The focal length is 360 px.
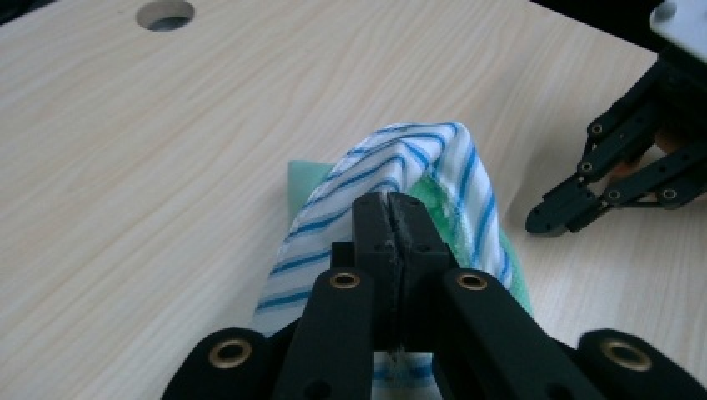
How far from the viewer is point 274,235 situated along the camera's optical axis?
0.718 feet

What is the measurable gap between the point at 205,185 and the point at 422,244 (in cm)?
19.2

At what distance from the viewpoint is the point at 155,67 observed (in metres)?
0.284

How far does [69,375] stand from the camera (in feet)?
0.572

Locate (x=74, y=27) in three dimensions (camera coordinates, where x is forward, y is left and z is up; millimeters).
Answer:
(300, 234, 144)

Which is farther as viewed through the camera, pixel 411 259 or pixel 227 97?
pixel 227 97

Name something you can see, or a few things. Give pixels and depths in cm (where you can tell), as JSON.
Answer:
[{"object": "table", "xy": [125, 167], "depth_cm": 23.6}, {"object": "striped cloth", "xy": [434, 167]}]

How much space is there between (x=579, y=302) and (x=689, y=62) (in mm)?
135

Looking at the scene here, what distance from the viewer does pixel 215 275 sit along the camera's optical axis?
0.669 ft

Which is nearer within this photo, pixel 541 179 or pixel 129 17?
pixel 541 179

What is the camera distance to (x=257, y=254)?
0.697ft

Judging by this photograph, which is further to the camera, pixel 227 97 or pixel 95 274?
pixel 227 97

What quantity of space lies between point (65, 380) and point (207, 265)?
8.1 centimetres

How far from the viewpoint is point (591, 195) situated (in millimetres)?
200

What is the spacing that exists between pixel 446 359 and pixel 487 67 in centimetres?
30.3

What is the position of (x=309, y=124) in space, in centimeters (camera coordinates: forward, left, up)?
(26.6, 3.3, 5.6)

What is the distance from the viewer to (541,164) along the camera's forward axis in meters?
0.264

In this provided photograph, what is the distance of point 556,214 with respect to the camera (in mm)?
210
